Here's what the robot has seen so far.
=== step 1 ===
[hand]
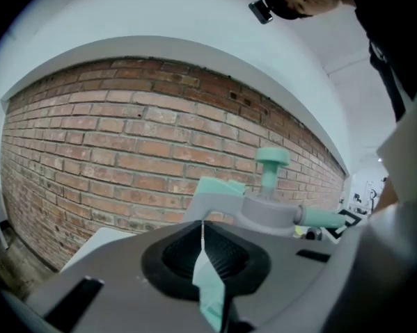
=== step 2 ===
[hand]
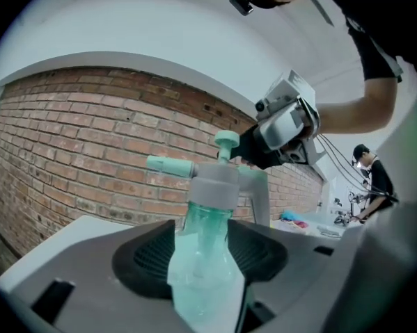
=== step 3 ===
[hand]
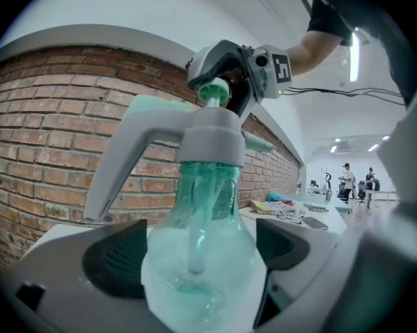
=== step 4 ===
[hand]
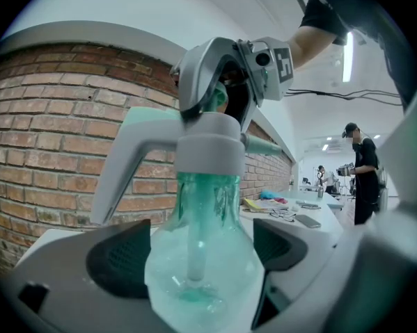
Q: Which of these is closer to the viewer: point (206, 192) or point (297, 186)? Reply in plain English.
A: That's point (206, 192).
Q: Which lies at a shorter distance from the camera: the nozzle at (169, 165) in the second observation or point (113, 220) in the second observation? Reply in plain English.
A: The nozzle at (169, 165) in the second observation is in front.
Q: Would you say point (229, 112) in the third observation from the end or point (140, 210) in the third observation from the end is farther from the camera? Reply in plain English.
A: Probably point (229, 112) in the third observation from the end.
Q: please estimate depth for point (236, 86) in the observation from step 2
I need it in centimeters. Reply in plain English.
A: Roughly 43.5 cm.
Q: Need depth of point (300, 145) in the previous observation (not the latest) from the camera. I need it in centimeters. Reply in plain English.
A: Estimated at 161.8 cm.
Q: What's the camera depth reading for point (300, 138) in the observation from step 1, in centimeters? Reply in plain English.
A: Somewhere near 57.2 cm.
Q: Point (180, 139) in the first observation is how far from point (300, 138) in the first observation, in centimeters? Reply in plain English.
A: That's roughly 75.4 cm.
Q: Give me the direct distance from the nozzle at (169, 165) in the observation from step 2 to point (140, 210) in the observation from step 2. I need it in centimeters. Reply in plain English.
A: Approximately 36.7 cm.
